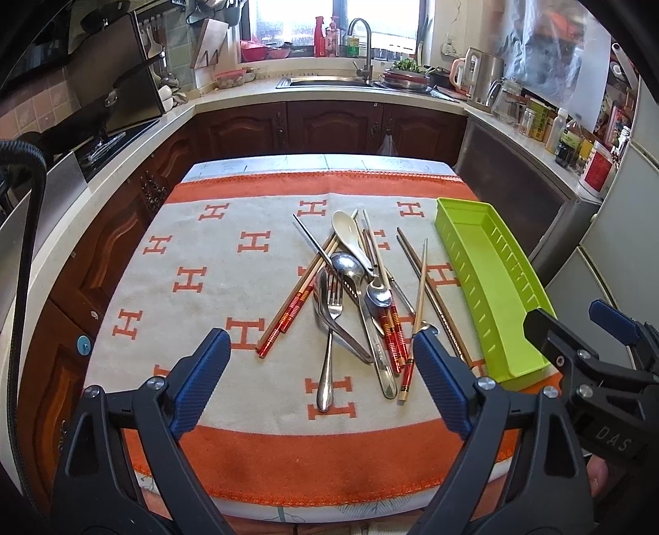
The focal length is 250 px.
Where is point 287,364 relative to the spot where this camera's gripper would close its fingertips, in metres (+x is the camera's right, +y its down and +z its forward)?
(-0.037, 0.076, 0.115)

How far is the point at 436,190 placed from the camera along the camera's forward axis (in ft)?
1.60

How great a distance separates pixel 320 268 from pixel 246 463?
0.25 m

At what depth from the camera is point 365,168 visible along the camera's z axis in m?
0.54

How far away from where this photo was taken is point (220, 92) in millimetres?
869

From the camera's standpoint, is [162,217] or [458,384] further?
[162,217]

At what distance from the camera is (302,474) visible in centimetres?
16.5

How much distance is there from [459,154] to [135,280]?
1.19 metres

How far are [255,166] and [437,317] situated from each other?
0.49m

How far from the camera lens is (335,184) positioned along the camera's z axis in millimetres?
477

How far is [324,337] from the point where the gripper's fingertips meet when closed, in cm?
14.7

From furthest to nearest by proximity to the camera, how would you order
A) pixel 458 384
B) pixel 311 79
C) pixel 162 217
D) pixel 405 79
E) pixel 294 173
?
pixel 311 79
pixel 405 79
pixel 294 173
pixel 162 217
pixel 458 384

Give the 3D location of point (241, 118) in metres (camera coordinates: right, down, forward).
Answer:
(-0.306, -0.526, 0.819)

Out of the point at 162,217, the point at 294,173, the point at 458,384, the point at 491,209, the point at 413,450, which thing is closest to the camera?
the point at 458,384

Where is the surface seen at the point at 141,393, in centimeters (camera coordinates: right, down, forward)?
(-6.1, 4.6, 6.0)

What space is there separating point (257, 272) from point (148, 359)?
0.18 metres

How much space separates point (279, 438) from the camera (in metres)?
0.19

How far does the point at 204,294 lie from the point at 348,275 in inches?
7.42

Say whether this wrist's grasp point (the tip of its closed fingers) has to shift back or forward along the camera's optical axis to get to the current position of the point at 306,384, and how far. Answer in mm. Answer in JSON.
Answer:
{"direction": "forward", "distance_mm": 100}

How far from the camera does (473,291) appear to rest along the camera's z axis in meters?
0.28

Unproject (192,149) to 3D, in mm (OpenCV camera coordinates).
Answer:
(-493, -406, 801)

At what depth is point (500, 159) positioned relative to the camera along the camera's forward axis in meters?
0.69

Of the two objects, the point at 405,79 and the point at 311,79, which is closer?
the point at 405,79

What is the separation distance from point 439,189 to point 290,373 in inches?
18.19

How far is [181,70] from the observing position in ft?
2.43

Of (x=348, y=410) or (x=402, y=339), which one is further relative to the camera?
(x=402, y=339)

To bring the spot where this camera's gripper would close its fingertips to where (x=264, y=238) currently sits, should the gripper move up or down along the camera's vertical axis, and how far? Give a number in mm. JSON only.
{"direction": "up", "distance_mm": 63}
